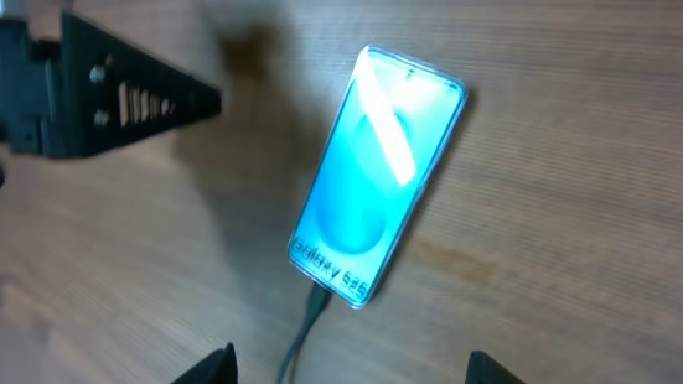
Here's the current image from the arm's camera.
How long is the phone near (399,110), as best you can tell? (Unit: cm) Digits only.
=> 14.9
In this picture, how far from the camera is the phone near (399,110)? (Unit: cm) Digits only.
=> 22.7
